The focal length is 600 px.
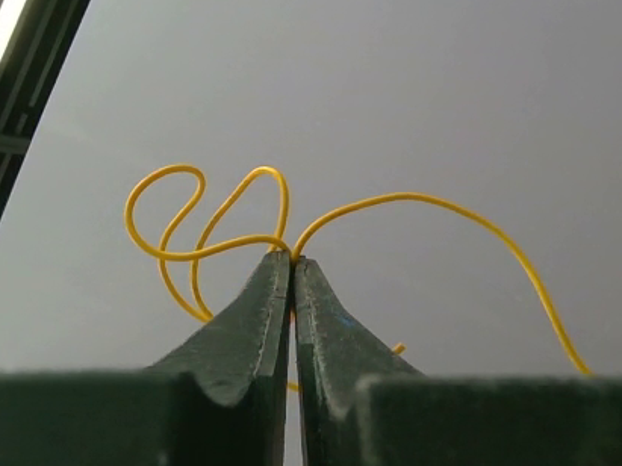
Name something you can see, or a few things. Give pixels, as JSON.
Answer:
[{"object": "thin yellow wire", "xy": [209, 226]}]

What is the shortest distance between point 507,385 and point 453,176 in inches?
27.25

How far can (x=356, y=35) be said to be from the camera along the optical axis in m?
0.699

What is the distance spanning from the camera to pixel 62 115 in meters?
0.736

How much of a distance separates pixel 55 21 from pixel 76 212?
2.386m

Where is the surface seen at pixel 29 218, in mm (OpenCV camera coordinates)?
(-362, -19, 752)

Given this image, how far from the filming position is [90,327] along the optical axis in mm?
756

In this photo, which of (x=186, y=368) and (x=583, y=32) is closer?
(x=186, y=368)

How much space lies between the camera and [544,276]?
0.706m

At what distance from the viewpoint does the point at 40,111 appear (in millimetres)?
2727

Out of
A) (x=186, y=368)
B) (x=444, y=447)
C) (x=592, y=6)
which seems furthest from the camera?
(x=592, y=6)

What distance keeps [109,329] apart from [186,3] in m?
0.419

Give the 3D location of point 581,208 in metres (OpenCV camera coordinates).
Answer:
(0.316, -0.030, 0.697)

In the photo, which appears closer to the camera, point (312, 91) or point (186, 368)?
point (186, 368)

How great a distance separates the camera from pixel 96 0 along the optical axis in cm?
72.1

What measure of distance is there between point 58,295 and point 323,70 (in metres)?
0.440

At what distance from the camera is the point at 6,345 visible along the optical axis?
769mm

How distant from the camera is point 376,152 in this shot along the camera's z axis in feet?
2.324
